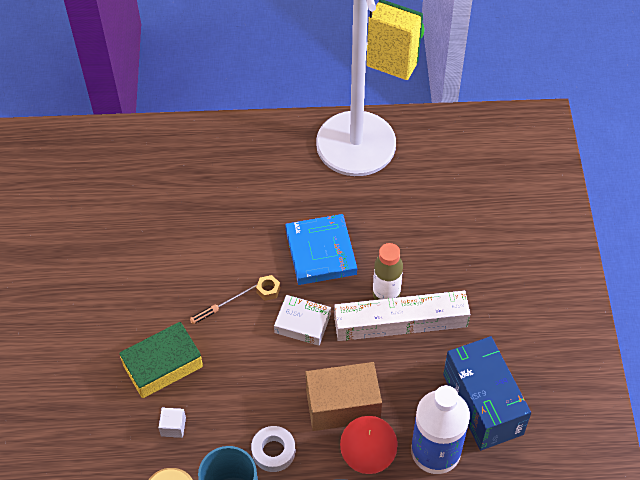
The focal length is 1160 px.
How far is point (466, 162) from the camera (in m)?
1.919
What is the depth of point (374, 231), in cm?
184.4
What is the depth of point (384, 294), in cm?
174.4
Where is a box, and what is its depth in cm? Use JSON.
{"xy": [302, 320], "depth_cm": 172.9}
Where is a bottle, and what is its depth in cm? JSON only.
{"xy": [439, 430], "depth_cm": 151.4}
